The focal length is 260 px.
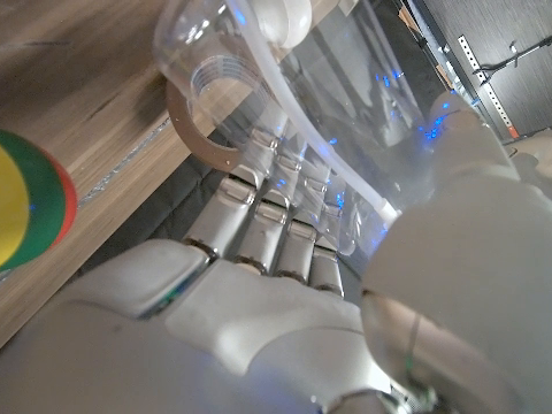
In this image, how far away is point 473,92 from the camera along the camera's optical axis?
1863 millimetres

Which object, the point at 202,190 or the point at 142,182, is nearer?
the point at 142,182

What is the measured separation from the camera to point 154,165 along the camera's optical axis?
432 mm

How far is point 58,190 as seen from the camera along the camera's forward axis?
0.424 feet

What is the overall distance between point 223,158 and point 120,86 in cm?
8.7

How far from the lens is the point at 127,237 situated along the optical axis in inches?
21.61

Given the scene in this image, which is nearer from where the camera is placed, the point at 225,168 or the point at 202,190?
the point at 225,168

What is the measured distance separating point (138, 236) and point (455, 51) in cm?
228.3

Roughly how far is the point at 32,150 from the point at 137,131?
0.17 m

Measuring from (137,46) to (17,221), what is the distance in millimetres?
128

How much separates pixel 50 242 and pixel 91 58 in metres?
0.10

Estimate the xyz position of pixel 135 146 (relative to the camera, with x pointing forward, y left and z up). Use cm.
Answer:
(31.4, 15.4, 6.2)

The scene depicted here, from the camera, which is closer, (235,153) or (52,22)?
(52,22)

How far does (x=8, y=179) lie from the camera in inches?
4.36

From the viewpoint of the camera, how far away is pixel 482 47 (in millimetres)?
1646

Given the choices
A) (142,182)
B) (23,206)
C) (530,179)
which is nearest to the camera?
(23,206)

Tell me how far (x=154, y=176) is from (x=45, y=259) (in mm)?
188

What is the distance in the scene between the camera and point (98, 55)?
0.17m

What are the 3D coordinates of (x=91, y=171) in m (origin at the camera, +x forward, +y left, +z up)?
(0.272, 0.172, 0.030)

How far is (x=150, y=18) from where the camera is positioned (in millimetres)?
177

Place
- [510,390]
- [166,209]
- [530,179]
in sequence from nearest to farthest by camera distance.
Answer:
[510,390], [530,179], [166,209]

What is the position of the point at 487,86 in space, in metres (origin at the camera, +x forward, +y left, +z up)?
(1.768, -1.586, 0.836)

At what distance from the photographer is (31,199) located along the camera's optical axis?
116 millimetres
